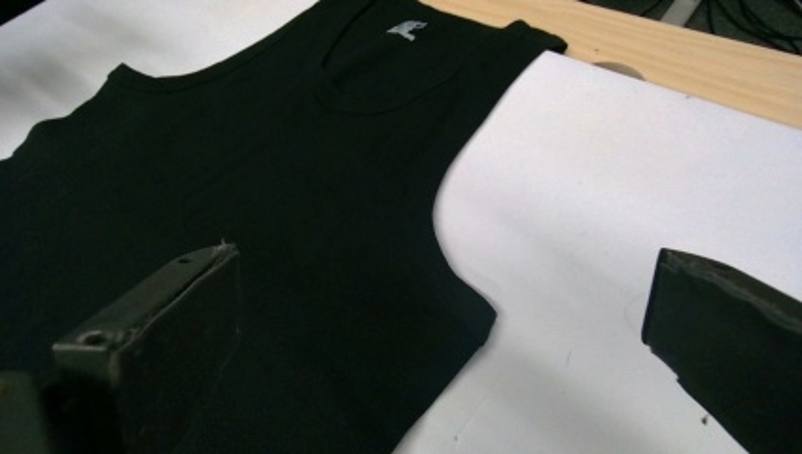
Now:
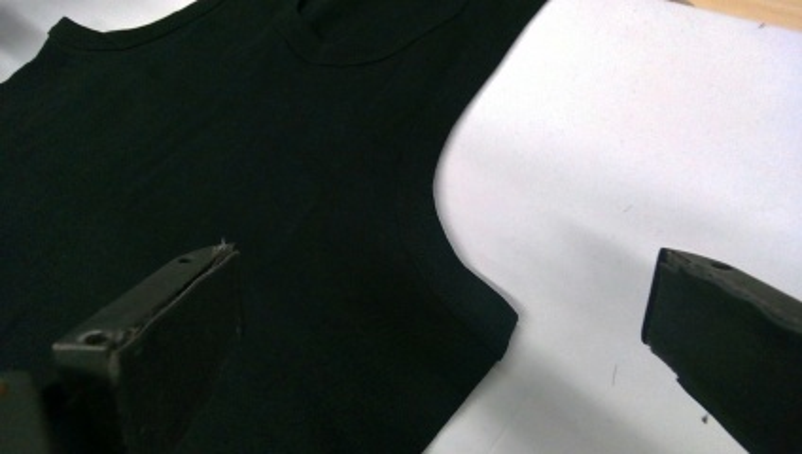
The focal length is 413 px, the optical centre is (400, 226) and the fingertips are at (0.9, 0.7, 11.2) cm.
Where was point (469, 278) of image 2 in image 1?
[460, 284]
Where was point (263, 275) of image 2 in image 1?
[295, 280]
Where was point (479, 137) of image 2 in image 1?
[470, 175]
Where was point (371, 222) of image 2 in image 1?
[383, 240]
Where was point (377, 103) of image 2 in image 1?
[388, 145]
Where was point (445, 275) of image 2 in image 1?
[441, 282]
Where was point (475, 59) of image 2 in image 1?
[468, 113]
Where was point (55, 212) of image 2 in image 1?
[121, 226]
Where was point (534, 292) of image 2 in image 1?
[511, 296]
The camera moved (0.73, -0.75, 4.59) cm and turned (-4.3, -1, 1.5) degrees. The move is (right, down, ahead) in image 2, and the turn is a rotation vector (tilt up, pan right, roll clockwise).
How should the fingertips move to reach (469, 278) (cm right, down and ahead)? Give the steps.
Same point in image 1: (460, 284)
Lens distortion: small
Without the rotation = (460, 284) rotated by (4.3, 1, -1.5) degrees = (468, 251)
Parallax in y = 251 - 278 = -27 px
Pixels from centre = 251 - 226 = 25 px
Depth = (focal length * move down - pixels from centre * move ahead) / parallax = (413 * (-0.75) - 25 * 4.59) / (-27) = (-309.75 - 114.75) / (-27) = -424.5 / (-27) = 15.7 cm
Right of the camera = (x - centre x) * depth / focal length = (469 - 400) * 15.7 / 413 = 2.6 cm
Down from the camera = (y - centre y) * depth / focal length = (278 - 226) * 15.7 / 413 = 2.0 cm
From the fingertips = (right, down, depth) - fingertips = (2.6, 2.0, 15.7) - (0.9, 0.7, 11.2) = (1.7, 1.3, 4.5) cm
Is that point where the fingertips would close? no
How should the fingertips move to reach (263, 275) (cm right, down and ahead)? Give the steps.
Same point in image 1: (295, 280)
Lens distortion: small
Without the rotation = (295, 280) rotated by (4.3, 1, -1.5) degrees = (304, 251)
Parallax in x = 304 - 263 = 41 px
Pixels from centre = 304 - 400 = -96 px
Depth = (focal length * move right - pixels from centre * move ahead) / parallax = (413 * 0.73 - (-96) * 4.59) / 41 = (301.49 - (-440.64)) / 41 = 742.13 / 41 = 18.1 cm
Right of the camera = (x - centre x) * depth / focal length = (263 - 400) * 18.1 / 413 = -6.0 cm
Down from the camera = (y - centre y) * depth / focal length = (275 - 226) * 18.1 / 413 = 2.1 cm
From the fingertips = (right, down, depth) - fingertips = (-6.0, 2.1, 18.1) - (0.9, 0.7, 11.2) = (-6.9, 1.4, 6.9) cm
Is that point where the fingertips would close? no
